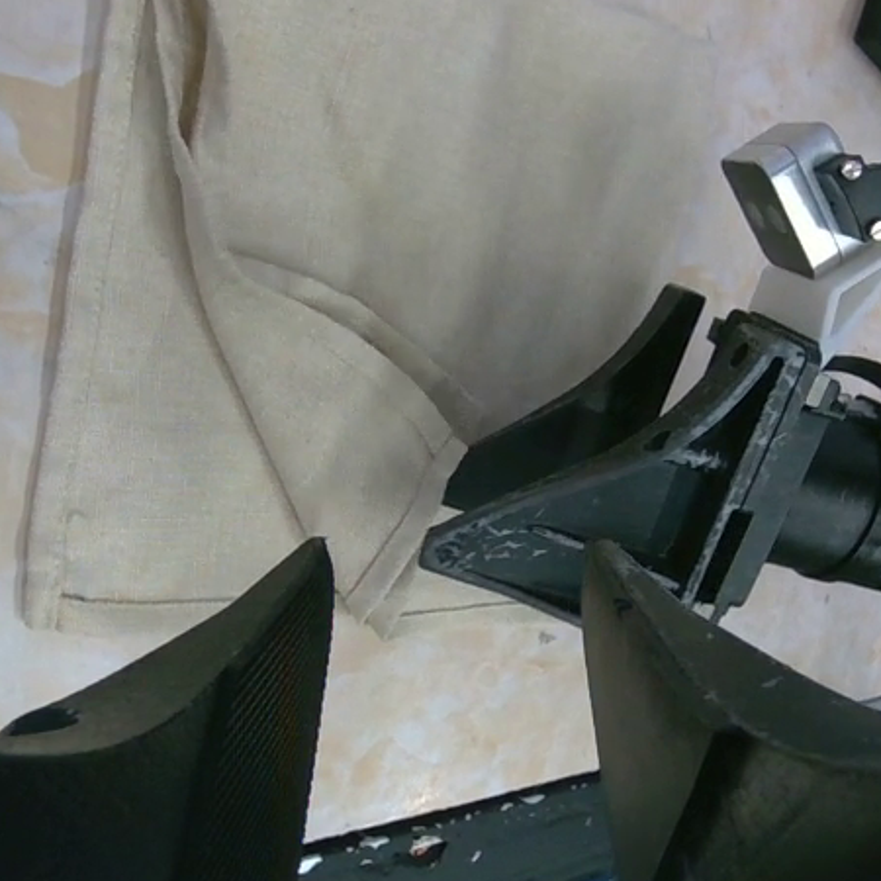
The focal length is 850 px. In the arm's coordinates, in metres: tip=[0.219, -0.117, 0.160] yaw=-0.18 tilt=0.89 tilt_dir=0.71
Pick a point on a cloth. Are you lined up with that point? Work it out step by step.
Cloth: pixel (394, 157)
Spot straight below the gripper: (164, 432)
Offset right in the picture ~ 0.084 m
Offset up in the picture ~ 0.087 m
Picture right, in the arm's axes = (cos(yaw), sin(yaw)) = (cos(-0.18), sin(-0.18)) = (0.984, -0.179)
Picture up, in the arm's axes = (-sin(yaw), cos(yaw)) = (0.179, 0.984)
Move = offset right * picture right + offset up * picture up = 0.084 * (0.984, -0.179) + 0.087 * (0.179, 0.984) = (0.098, 0.071) m
Target = tip + move = (0.219, -0.117) + (0.098, 0.071) = (0.317, -0.046) m
Length of the move = sqrt(0.098**2 + 0.071**2) = 0.121 m
Lined up (within 0.02 m)? 0.121 >= 0.02, so no
